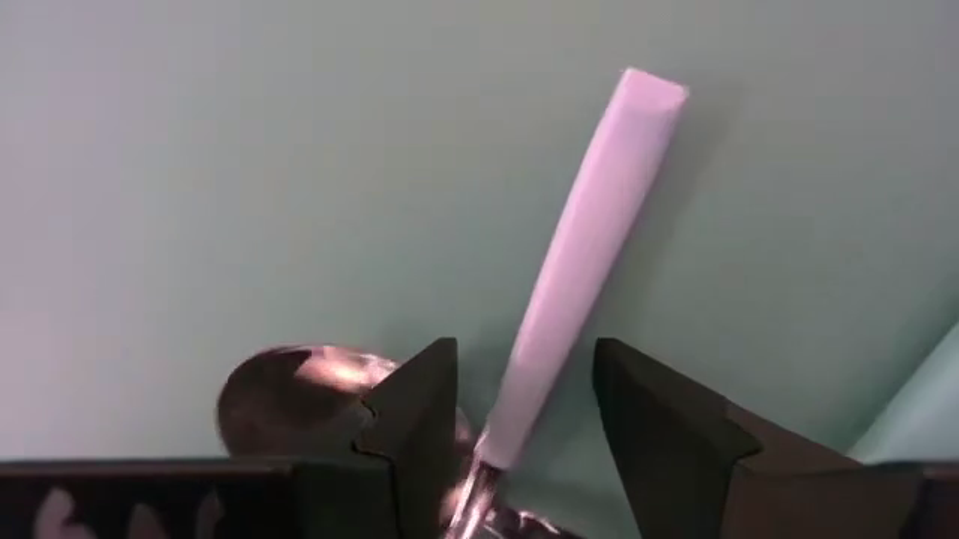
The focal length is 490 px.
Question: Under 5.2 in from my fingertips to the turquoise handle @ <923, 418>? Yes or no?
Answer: yes

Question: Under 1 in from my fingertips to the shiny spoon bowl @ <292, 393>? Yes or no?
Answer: no

